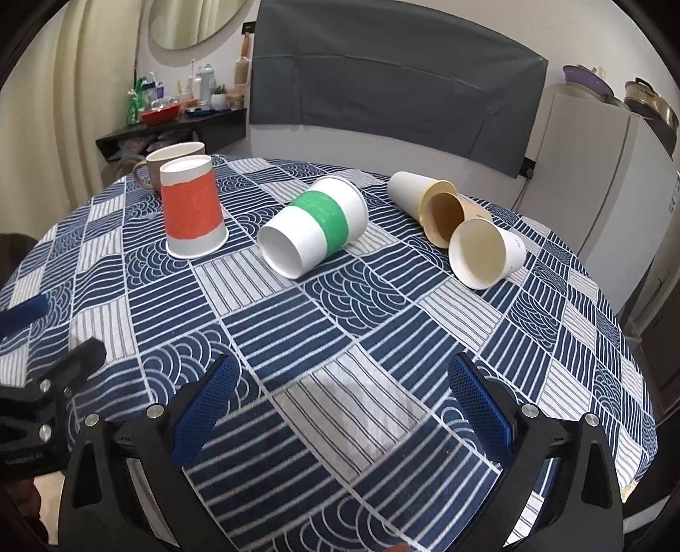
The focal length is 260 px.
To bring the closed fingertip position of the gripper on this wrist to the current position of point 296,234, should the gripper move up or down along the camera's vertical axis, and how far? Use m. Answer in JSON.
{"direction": "up", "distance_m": 0.074}

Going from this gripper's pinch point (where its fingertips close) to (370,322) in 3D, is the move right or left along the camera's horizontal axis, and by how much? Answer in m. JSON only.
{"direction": "right", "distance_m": 0.024}

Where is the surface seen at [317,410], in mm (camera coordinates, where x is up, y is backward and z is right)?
(-79, -148, -13)

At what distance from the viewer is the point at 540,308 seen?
0.826 ft

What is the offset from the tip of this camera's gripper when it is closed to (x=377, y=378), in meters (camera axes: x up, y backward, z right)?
(-0.029, -0.041, 0.026)

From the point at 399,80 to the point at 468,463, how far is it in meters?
1.052

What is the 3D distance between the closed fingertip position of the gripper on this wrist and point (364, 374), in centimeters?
5.2

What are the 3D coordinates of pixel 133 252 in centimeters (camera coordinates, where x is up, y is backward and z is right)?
(3.5, -22.9, -23.3)

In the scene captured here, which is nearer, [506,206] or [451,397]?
[451,397]

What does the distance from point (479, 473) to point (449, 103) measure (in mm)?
1064

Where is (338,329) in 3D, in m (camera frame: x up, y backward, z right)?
(-0.036, -0.198, 0.000)

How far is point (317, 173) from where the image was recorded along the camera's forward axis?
1.483 ft

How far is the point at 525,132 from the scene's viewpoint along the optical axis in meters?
0.737

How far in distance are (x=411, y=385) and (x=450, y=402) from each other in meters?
0.033

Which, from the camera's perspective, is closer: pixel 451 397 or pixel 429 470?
pixel 429 470

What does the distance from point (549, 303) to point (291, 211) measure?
335 millimetres

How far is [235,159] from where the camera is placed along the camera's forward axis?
18.81 inches

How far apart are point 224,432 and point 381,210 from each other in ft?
1.104

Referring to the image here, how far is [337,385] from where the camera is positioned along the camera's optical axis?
163 mm

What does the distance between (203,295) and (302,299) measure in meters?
0.086

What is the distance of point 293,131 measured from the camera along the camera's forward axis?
2.992 ft

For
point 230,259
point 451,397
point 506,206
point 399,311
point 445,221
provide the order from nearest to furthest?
point 451,397, point 399,311, point 230,259, point 445,221, point 506,206

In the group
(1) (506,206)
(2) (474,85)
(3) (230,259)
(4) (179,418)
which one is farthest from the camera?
(1) (506,206)

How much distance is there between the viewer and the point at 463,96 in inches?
27.99

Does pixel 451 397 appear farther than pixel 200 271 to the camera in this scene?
No

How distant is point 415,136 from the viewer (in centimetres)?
85.7

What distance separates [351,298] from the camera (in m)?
0.224
